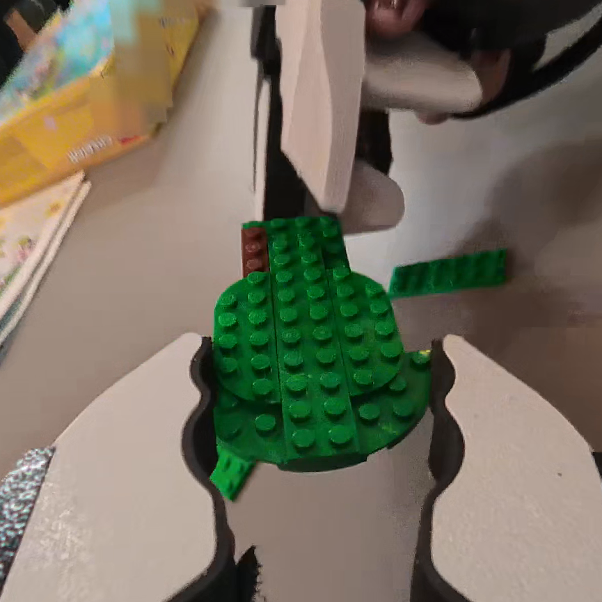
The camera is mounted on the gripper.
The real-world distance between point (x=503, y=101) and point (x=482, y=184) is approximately 1.3 inches.
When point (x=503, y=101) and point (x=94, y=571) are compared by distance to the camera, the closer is point (x=94, y=571).
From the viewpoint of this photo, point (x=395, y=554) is 6.6 inches away.
